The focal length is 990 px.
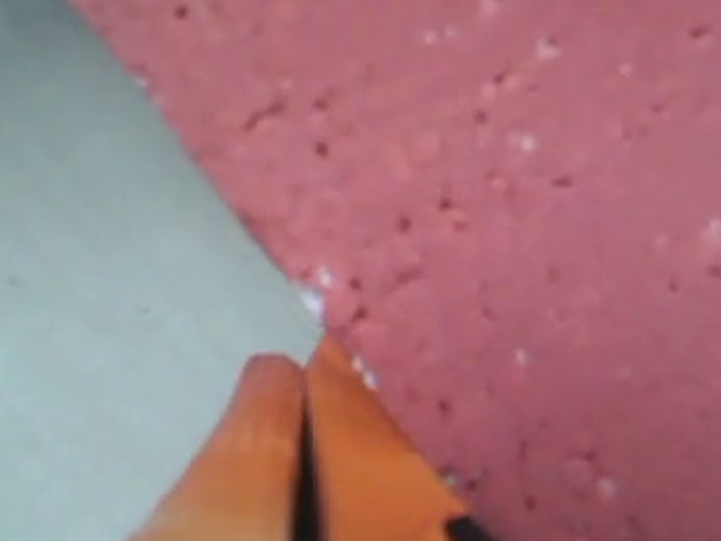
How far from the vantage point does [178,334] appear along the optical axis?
0.477ft

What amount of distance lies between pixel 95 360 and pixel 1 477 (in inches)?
0.84

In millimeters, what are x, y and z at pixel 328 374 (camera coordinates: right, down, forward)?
(-4, 11, 108)

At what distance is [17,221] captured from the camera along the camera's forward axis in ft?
0.451

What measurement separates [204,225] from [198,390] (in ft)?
0.081

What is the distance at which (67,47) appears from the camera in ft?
0.438

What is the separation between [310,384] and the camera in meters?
0.107

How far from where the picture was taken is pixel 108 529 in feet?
0.493

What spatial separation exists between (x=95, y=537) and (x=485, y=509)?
6.8 cm

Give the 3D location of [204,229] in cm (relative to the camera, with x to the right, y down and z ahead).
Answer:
(-2.2, -0.6, 14.3)

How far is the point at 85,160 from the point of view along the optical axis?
0.137 m

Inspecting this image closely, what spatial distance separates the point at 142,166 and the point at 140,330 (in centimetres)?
2.4

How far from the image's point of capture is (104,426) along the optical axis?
0.147 metres

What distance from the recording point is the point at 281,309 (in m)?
0.148

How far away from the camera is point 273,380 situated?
0.106 m

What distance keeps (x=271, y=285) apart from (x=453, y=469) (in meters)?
0.050

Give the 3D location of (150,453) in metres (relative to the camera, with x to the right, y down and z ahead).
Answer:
(-0.031, 0.027, 0.149)
